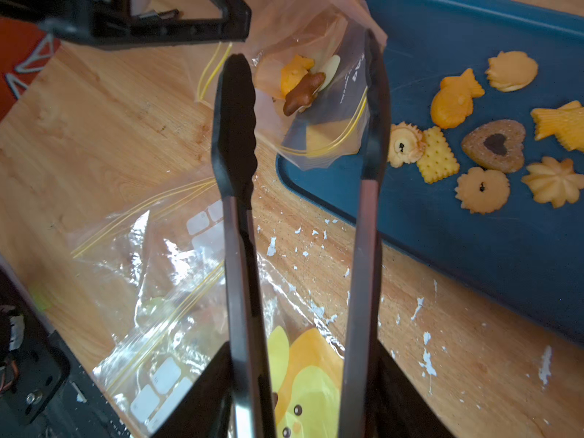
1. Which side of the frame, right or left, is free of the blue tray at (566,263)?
Left.
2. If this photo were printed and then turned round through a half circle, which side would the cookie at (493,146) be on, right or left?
Left.
